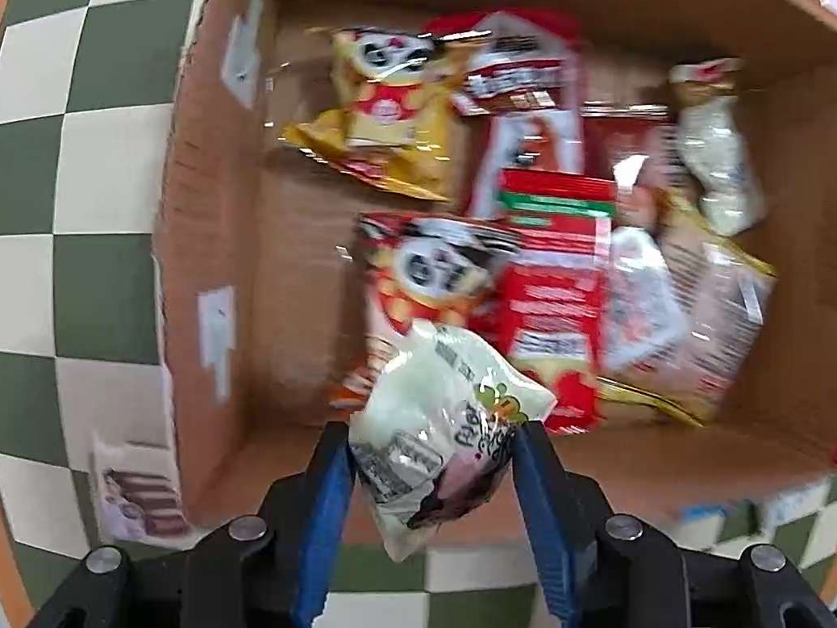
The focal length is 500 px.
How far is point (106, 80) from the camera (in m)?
0.217
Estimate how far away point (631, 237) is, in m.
0.239
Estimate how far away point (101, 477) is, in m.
0.212
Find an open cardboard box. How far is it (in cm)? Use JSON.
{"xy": [235, 321], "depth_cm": 20.9}
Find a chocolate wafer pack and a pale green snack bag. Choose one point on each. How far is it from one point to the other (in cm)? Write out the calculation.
Chocolate wafer pack: at (138, 483), depth ≈ 21.6 cm
Pale green snack bag: at (440, 442), depth ≈ 11.5 cm
Offset in the image plane ≈ 16.9 cm
Depth offset = 21.6 - 11.5 = 10.1 cm
Distance = √(offset in the image plane² + depth offset²) = √(16.9² + 10.1²) = 19.7 cm
